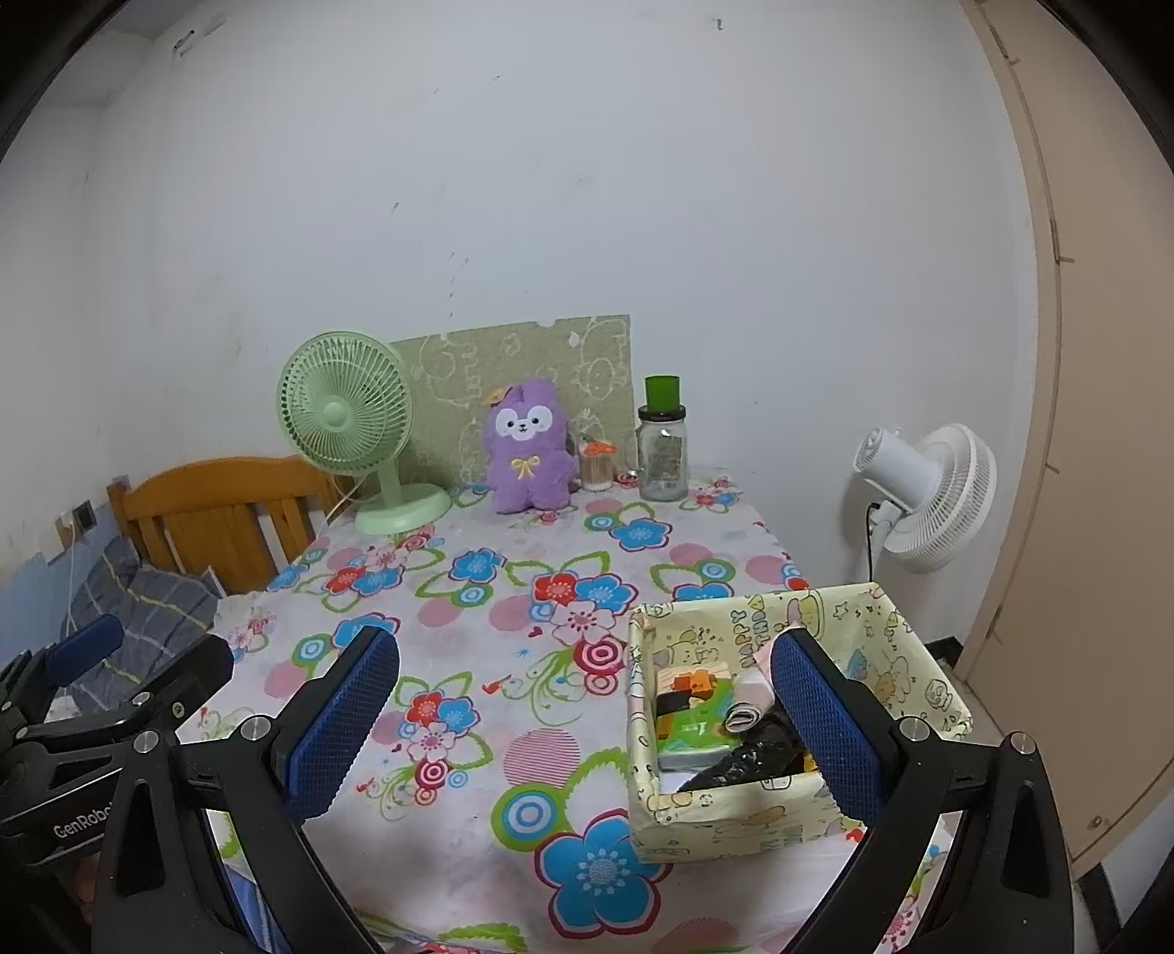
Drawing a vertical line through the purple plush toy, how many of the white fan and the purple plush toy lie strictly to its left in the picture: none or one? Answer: none
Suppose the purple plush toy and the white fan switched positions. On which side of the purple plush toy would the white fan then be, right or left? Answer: left
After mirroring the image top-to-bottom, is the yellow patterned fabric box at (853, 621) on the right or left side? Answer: right
